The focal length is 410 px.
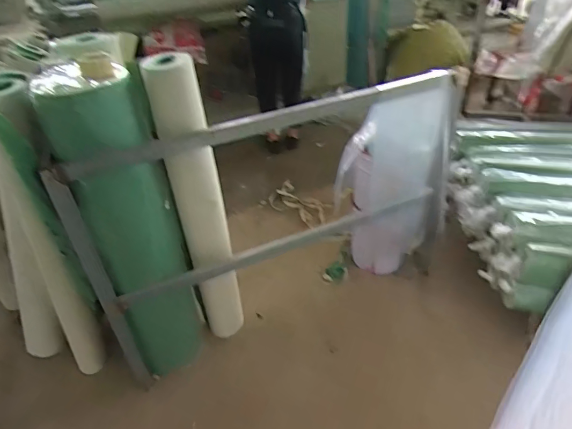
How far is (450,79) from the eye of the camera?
60.20 inches

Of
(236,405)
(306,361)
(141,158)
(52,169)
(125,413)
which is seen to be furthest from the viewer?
(306,361)

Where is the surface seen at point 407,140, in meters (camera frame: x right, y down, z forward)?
(0.509, -0.311, 1.710)

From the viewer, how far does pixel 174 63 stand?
3.998ft

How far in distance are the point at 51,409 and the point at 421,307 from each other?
165.0 cm

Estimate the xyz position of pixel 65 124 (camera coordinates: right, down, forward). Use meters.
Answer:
(-0.542, -0.223, 1.006)

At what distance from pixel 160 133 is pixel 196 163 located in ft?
0.560

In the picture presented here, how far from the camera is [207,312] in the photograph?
178.2 cm

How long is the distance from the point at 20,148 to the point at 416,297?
5.881 ft

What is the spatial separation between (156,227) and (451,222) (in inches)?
53.11

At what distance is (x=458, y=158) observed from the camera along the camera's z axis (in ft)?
7.130

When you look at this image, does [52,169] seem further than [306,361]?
No

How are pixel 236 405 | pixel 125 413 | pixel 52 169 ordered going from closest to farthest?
pixel 52 169
pixel 125 413
pixel 236 405

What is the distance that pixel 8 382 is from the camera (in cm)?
150.6

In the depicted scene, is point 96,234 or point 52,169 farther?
point 96,234

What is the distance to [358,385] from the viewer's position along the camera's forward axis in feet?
6.326

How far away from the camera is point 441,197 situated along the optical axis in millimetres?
1849

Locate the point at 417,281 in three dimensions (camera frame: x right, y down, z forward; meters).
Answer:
(0.682, 0.347, 2.125)

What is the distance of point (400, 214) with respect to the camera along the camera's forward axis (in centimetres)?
197.9

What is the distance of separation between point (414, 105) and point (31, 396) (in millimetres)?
1814

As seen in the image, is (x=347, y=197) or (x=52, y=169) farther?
(x=347, y=197)

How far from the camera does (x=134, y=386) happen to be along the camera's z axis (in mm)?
1578

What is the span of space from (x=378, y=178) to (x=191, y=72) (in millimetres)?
962
